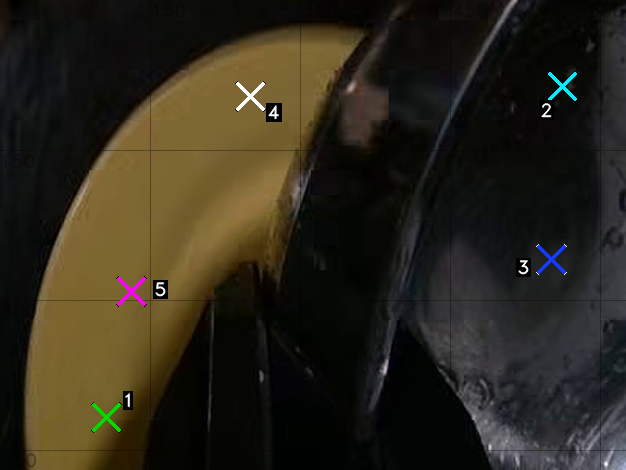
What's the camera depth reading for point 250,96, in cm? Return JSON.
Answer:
{"value_cm": 18.5}
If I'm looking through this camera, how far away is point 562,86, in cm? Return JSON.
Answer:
{"value_cm": 14.1}
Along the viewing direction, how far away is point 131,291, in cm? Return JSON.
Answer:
{"value_cm": 16.1}
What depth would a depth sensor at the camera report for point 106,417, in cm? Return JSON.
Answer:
{"value_cm": 15.2}
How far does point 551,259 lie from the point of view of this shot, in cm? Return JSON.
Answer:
{"value_cm": 15.8}
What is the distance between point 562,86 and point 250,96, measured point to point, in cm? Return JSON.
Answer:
{"value_cm": 8.5}
